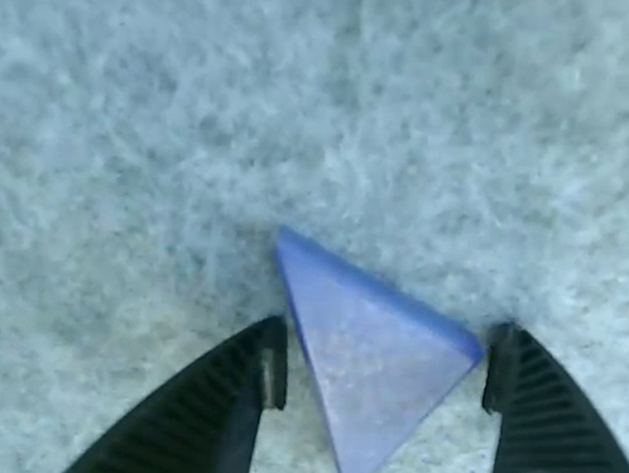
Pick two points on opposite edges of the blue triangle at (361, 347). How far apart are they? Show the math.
Actual span ~ 3.2 cm
Edge pixels: (309, 363), (454, 321)
Span in the image = sqrt((454 - 309)**2 + (363 - 321)**2) = 151 px
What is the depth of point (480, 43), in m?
0.095
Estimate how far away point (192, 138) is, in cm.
10.5
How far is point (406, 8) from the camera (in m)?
0.094
